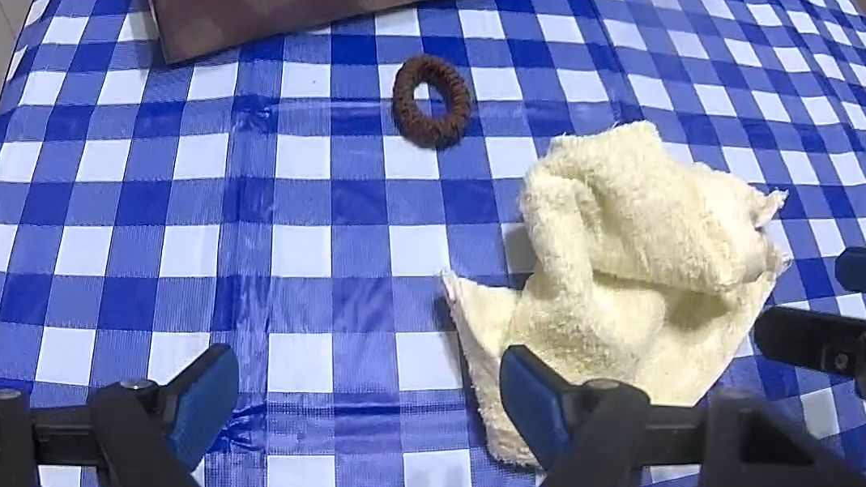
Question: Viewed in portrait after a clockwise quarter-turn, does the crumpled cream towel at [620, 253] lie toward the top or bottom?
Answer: bottom

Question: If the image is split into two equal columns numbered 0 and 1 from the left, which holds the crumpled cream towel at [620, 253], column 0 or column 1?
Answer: column 1

